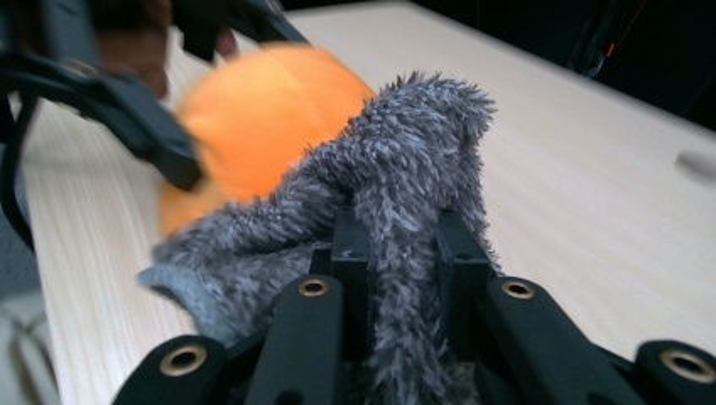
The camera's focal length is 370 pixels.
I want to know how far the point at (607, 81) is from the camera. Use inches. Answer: around 65.3 inches
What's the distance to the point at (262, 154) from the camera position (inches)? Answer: around 4.9 inches
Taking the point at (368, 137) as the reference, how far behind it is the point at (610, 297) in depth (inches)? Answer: around 5.7 inches
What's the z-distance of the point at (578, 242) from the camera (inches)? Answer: around 10.6 inches
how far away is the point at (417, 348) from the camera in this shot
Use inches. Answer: around 2.9 inches
